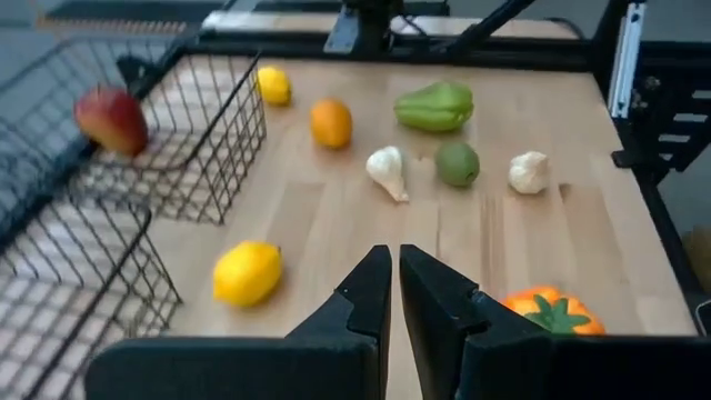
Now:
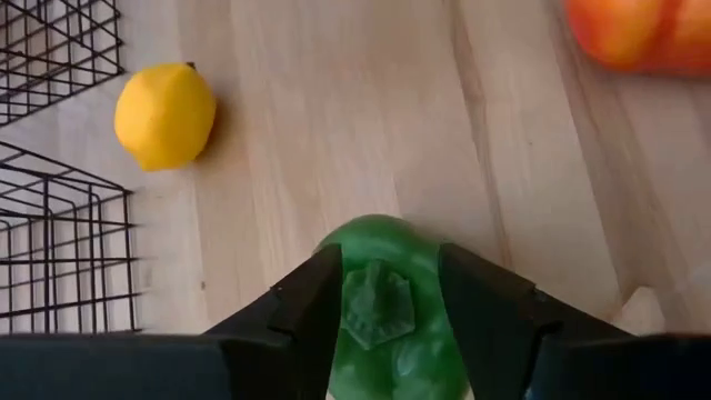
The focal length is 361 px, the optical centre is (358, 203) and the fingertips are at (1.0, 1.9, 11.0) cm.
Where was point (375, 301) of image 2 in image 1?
out of view
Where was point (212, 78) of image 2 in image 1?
[284, 255]
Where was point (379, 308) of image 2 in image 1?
out of view
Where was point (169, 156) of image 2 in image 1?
[239, 297]
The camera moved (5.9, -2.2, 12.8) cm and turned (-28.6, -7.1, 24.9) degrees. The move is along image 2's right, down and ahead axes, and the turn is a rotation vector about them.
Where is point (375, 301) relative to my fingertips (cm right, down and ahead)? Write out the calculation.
In image 1: out of view, so can't triangulate
Depth ≈ 11.8 cm
Right of the camera = (x - centre x) · depth / focal length = (375 - 358) · 11.8 / 361 = 0.6 cm
Down from the camera = (y - centre y) · depth / focal length = (301 - 203) · 11.8 / 361 = 3.2 cm
Offset = (right, down, depth) - fingertips = (0.6, 3.2, 11.8) - (1.0, 1.9, 11.0) = (-0.4, 1.3, 0.8) cm
Between the fingers? maybe
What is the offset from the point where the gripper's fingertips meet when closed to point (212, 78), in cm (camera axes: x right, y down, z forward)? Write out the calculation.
In image 1: (284, 255)
Lens distortion: small
With the camera's turn undone = (284, 255) rotated by (28.6, 7.1, -24.9) degrees = (317, 93)
Parallax in x = 317 - 212 = 105 px
Pixels from centre = 317 - 358 = -41 px
Depth = (focal length · move right - pixels from centre · move ahead) / parallax = (361 · 5.9 - (-41) · 12.8) / 105 = (2129.9 - (-524.8)) / 105 = 2654.7 / 105 = 25.3 cm
Right of the camera ≈ -10.3 cm
Down from the camera ≈ -8.9 cm
Offset = (right, down, depth) - fingertips = (-10.3, -8.9, 25.3) - (1.0, 1.9, 11.0) = (-11.3, -10.8, 14.3) cm
Between the fingers? no
